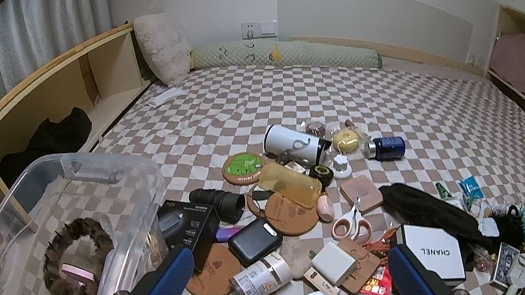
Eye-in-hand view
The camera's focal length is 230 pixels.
Measure the width of the blue jar from the image.
=> 5.3 centimetres
Please compare the white pill bottle and the checkered bedspread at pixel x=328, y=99 and say which is nearer to the camera.
=> The white pill bottle
Tell me which of the black box and the blue jar is more distant from the lens.
=> The blue jar
quick check: the bolster pillow or the white tumbler closer to cam?
=> The white tumbler
